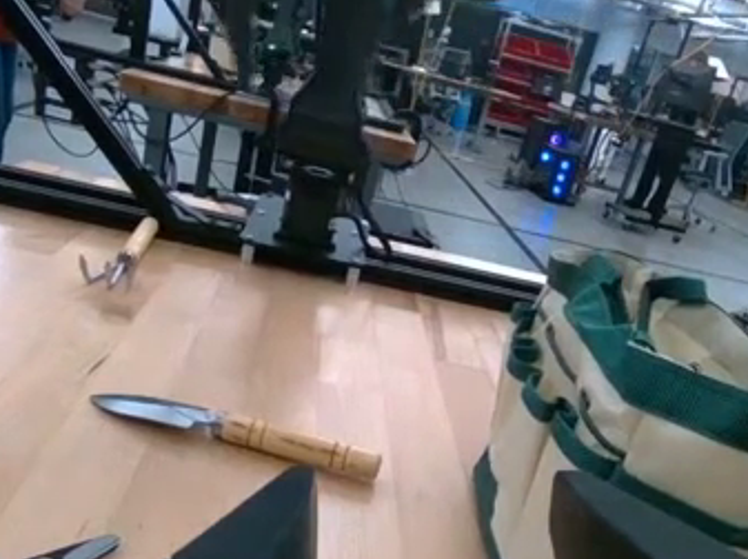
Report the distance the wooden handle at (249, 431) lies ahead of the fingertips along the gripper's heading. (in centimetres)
27.7 cm
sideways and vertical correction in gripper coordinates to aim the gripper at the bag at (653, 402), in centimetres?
right: 9.2 cm, down: 4.4 cm
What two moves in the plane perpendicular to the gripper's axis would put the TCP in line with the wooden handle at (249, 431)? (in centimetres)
left: 8.2 cm, down: 11.2 cm
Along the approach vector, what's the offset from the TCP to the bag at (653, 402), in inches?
5.9 in
